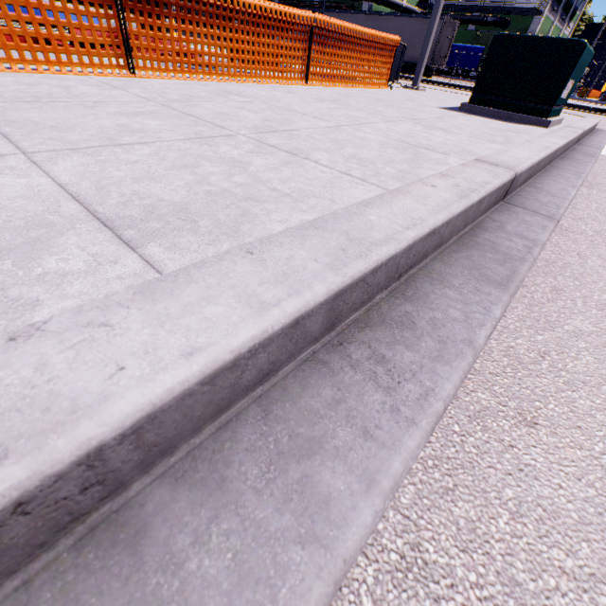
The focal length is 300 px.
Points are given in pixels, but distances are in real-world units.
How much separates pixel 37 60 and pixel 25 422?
4.54 metres

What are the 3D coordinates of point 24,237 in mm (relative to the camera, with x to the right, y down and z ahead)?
(-817, -193, 887)

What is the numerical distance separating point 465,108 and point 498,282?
5.83 m

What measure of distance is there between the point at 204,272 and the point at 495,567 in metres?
0.94

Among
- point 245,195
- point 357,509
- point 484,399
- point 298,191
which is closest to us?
point 357,509

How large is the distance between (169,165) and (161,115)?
120cm

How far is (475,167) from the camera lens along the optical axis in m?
2.14

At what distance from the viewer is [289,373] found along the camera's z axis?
86cm

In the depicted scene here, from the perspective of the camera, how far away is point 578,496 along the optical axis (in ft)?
2.51

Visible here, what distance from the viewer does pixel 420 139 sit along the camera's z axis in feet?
9.36

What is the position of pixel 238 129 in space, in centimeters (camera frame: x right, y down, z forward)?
(-49, -132, 229)

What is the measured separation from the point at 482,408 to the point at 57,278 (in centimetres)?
125

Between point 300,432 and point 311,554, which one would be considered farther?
point 300,432

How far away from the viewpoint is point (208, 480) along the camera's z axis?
2.07 feet

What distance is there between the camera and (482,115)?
532cm

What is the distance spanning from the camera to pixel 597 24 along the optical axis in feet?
208

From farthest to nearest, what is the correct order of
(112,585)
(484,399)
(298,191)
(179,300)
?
(298,191), (484,399), (179,300), (112,585)

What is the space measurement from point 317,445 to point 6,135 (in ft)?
7.02

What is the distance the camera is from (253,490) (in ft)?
2.06

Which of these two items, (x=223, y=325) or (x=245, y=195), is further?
(x=245, y=195)

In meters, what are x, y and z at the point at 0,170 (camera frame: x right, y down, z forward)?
(-1.22, -0.53, 1.22)

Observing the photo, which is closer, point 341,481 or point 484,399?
point 341,481

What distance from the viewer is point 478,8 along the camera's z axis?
40375 mm
